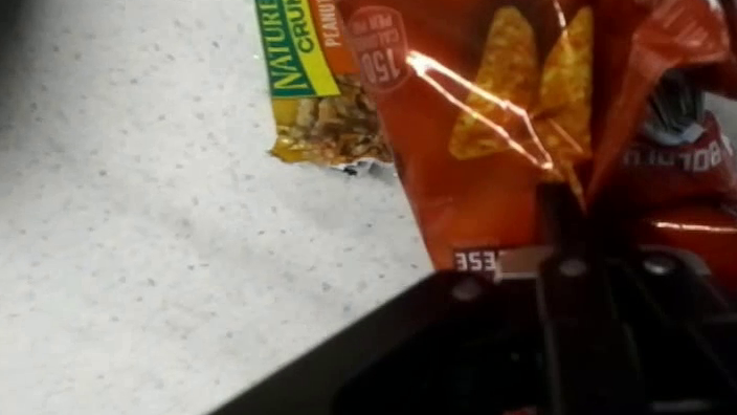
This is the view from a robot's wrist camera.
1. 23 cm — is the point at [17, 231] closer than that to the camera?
No.
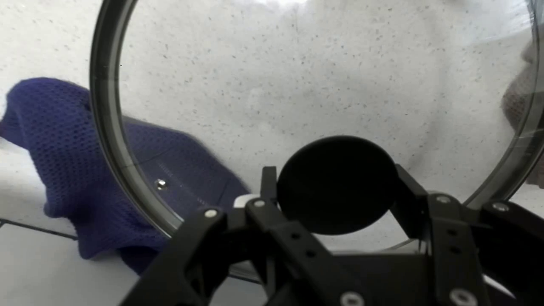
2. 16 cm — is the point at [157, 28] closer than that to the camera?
No.
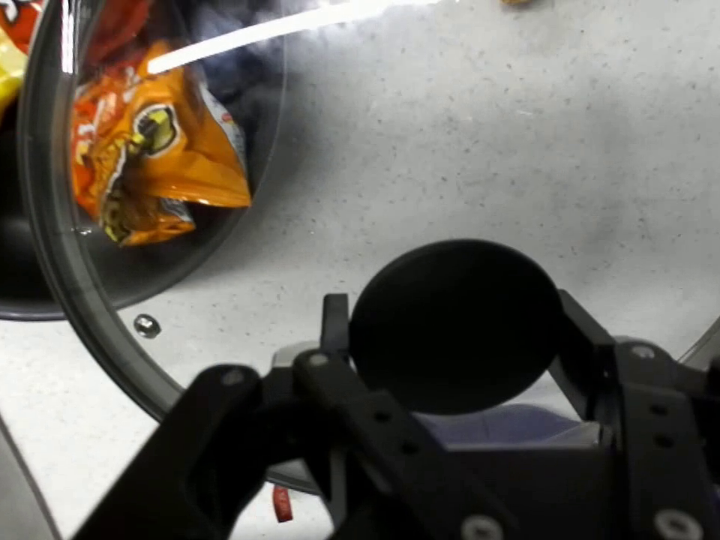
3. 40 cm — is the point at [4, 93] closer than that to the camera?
Yes.
